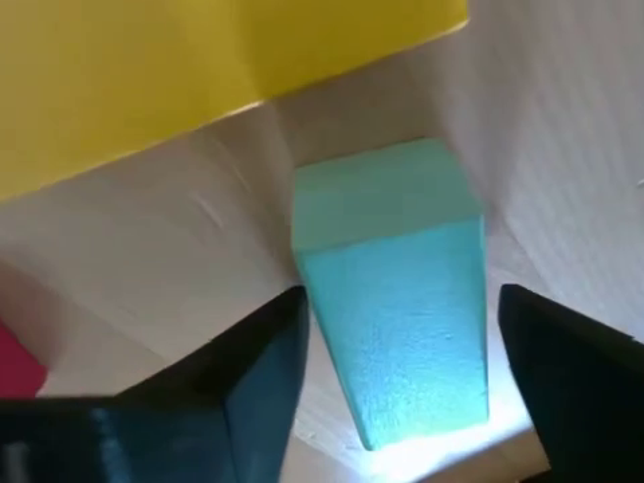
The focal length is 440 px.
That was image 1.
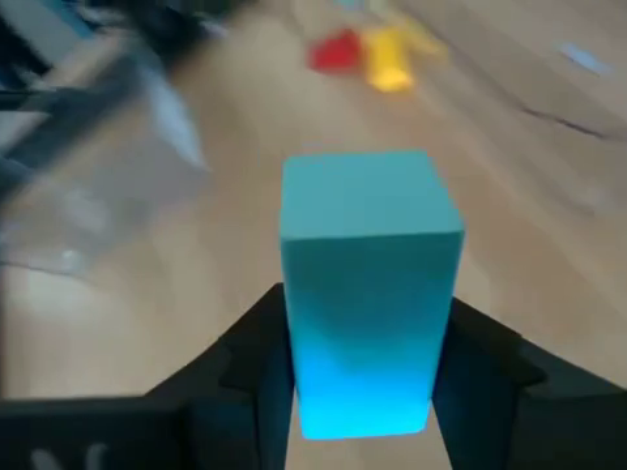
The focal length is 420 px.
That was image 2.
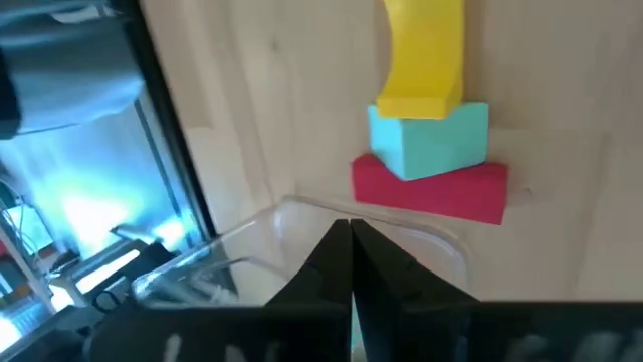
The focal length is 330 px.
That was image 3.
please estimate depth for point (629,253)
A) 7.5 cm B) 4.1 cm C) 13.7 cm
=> C
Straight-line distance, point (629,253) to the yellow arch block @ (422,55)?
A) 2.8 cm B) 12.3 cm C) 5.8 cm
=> B
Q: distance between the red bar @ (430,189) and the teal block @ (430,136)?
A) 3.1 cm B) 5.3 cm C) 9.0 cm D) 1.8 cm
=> A
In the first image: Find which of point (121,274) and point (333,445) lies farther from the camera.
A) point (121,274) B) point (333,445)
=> B
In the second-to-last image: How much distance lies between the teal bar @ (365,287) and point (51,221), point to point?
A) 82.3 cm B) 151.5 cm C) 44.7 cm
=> C
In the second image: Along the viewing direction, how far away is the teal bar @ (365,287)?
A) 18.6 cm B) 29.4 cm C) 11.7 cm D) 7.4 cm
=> D
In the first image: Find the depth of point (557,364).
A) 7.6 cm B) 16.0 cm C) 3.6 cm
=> A
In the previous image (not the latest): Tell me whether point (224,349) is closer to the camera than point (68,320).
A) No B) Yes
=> B
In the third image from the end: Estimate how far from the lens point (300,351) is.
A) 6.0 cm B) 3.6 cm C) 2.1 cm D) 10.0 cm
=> D
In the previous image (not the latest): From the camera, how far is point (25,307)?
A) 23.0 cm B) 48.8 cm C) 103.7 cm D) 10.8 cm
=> B
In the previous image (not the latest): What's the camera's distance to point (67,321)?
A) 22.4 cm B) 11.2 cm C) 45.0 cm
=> C
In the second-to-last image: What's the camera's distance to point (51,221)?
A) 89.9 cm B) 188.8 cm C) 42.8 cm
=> C
